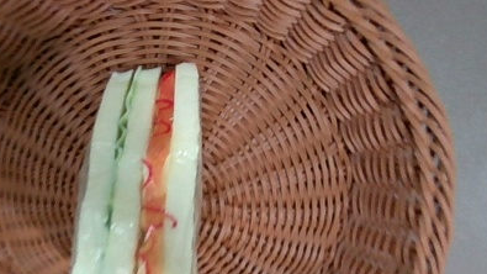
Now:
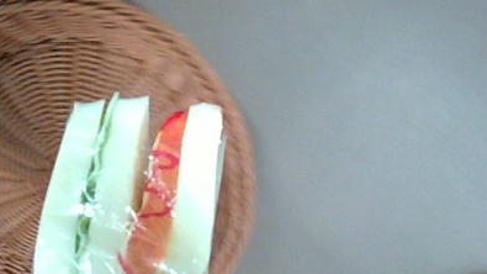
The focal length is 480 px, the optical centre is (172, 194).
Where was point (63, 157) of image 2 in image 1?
moved
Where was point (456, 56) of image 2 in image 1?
out of view
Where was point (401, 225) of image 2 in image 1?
out of view
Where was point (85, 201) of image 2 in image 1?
moved
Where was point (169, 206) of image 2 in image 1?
moved
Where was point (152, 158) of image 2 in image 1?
moved
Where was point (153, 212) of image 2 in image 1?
moved
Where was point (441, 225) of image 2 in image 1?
out of view
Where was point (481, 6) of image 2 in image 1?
out of view
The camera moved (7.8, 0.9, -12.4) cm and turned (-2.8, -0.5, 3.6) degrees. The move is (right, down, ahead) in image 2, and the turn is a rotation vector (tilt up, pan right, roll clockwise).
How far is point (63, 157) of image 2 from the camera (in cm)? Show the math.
Match in image 1: it moved, so can't triangulate
Estimated depth: about 15.0 cm
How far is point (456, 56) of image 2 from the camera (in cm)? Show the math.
Match in image 1: out of view, so can't triangulate
Estimated depth: about 36.0 cm
